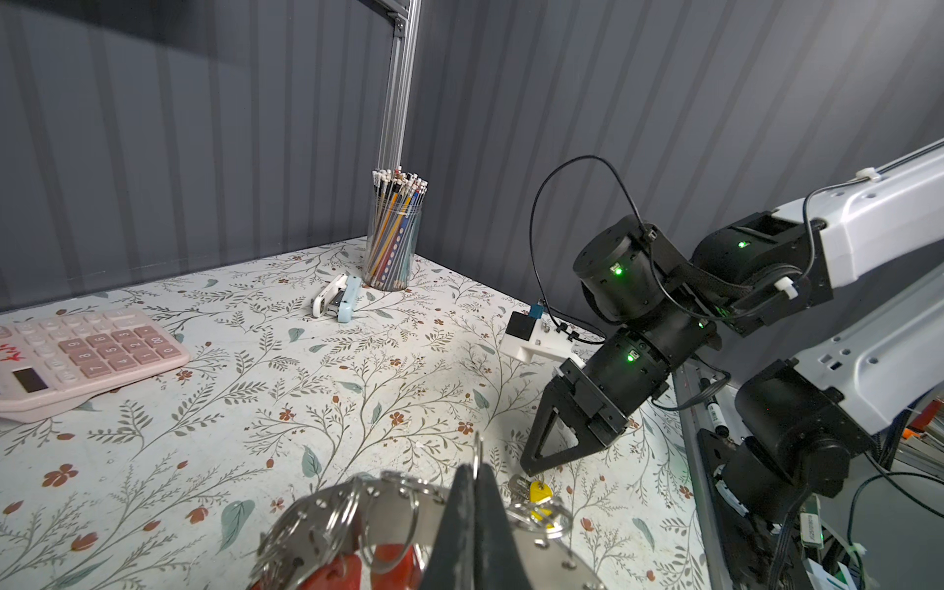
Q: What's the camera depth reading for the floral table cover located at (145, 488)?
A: 24.1 cm
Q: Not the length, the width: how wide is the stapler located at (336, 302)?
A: 5.5 cm
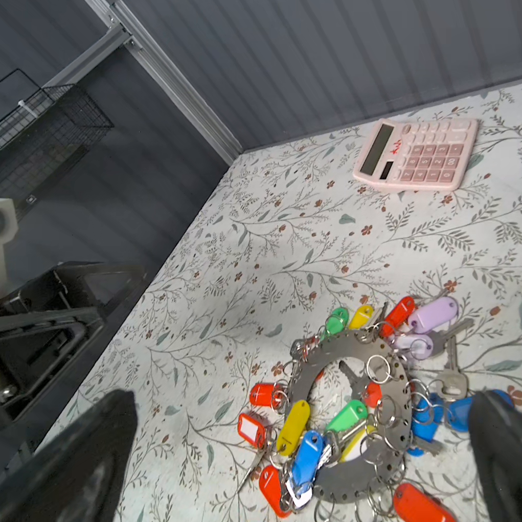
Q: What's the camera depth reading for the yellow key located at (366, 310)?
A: 38.7 cm
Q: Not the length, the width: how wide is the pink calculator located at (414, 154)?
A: 14.6 cm
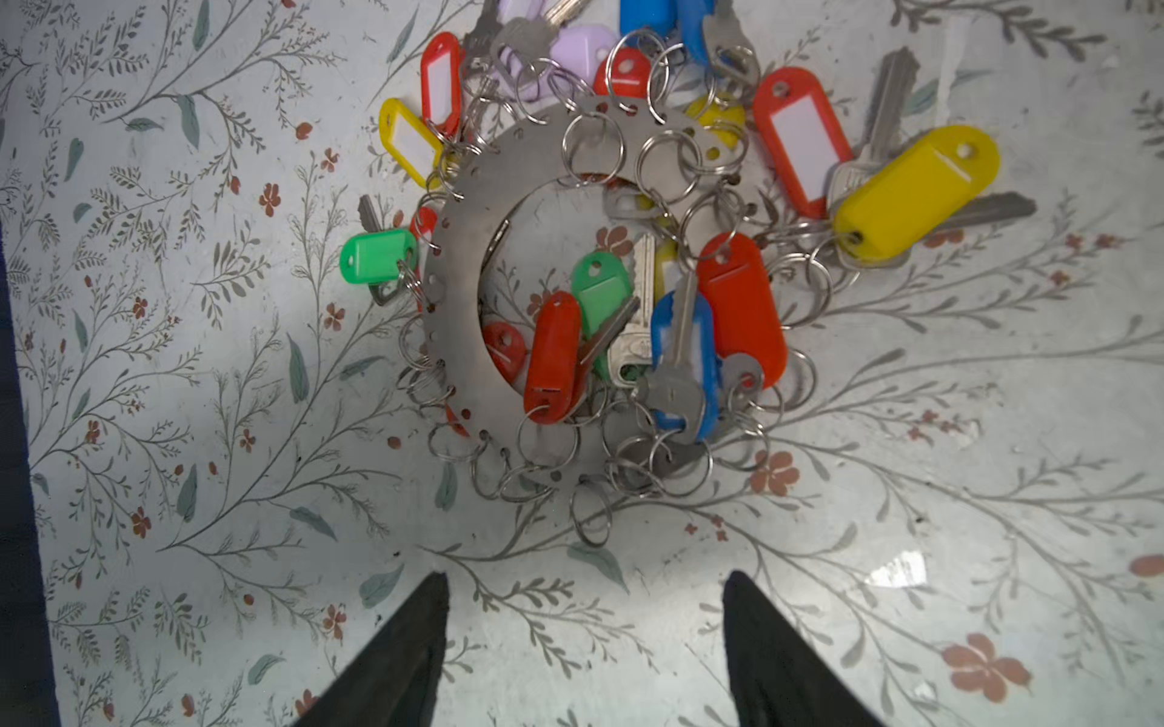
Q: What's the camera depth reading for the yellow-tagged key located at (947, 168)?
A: 12.1 cm
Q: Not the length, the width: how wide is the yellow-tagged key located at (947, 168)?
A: 2.2 cm
